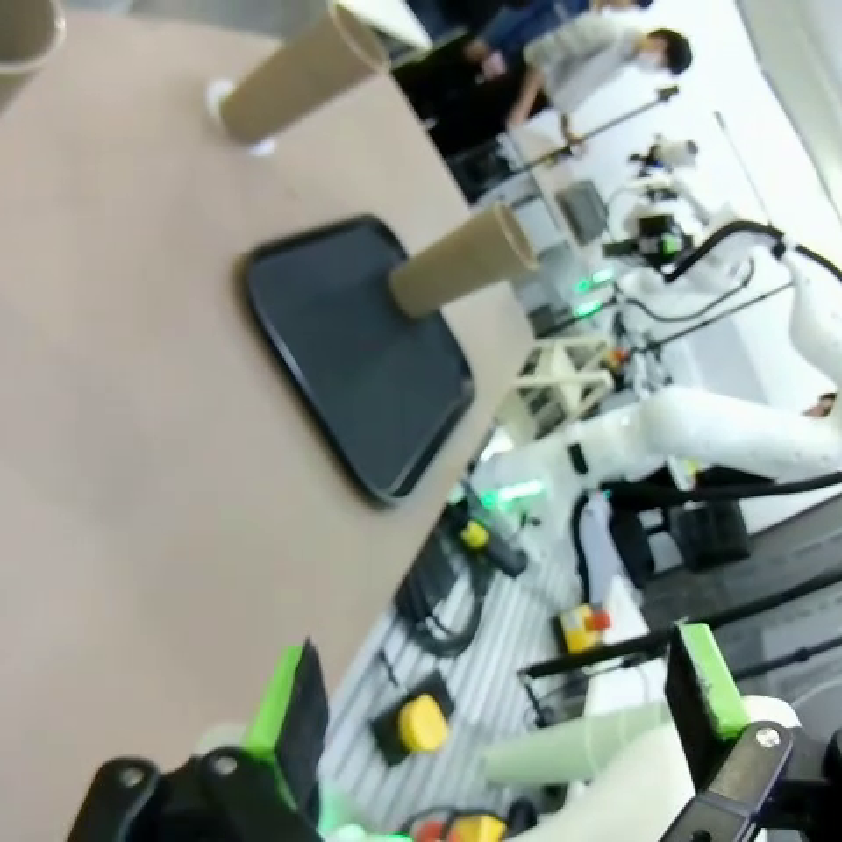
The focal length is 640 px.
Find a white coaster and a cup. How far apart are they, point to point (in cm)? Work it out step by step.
White coaster: pixel (218, 92), depth ≈ 57.5 cm
Cup: pixel (483, 253), depth ≈ 68.0 cm
Gap in the image plane ≈ 32.0 cm
Depth gap = 68.0 - 57.5 = 10.5 cm
Straight-line distance = sqrt(gap in the image plane^2 + depth gap^2) = sqrt(32.0^2 + 10.5^2) = 33.7 cm
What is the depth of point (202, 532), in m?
0.387
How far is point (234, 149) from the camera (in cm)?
56.7
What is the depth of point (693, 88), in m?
3.035
